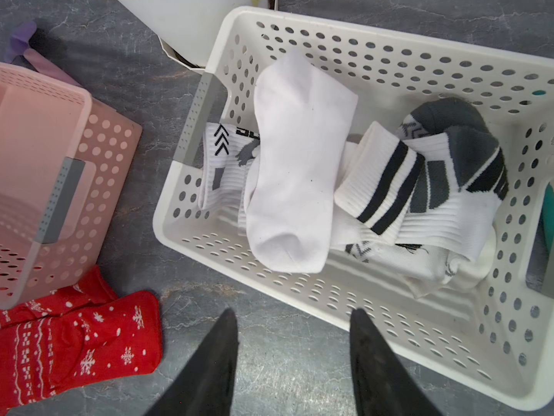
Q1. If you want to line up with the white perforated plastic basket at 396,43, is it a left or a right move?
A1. Right.

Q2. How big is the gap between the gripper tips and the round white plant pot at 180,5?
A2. 24.1 centimeters.

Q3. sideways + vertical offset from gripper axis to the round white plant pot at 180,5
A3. Left by 9.5 centimeters / up by 11.2 centimeters.

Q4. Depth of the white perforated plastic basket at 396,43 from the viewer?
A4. 20.4 centimeters.

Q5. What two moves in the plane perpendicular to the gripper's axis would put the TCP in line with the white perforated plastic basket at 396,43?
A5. Right by 8.1 centimeters / up by 8.5 centimeters.

